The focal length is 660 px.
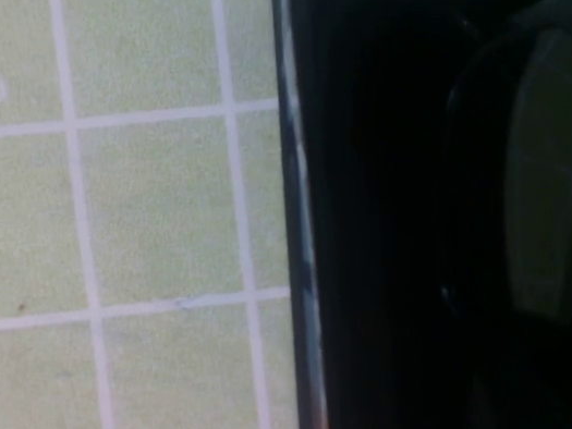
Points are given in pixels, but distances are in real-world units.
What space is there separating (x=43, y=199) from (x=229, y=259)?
0.164 ft

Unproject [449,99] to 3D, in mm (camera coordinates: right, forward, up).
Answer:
(38, 158, 27)

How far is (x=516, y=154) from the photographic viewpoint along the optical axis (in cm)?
15.5

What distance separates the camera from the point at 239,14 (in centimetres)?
17.5

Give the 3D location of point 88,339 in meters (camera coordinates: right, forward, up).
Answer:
(-0.051, 0.170, -0.032)

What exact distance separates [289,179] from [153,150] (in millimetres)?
36

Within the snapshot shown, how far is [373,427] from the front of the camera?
157 millimetres

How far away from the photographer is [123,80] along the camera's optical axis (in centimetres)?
17.3

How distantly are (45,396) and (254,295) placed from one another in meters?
0.060

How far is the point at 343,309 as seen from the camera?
0.517ft

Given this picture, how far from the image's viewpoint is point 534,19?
0.154m

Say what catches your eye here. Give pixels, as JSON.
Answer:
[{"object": "glasses", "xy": [546, 178]}]

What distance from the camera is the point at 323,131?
0.525 ft

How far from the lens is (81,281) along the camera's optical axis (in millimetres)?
170

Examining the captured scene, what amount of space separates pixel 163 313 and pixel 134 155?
0.042 metres
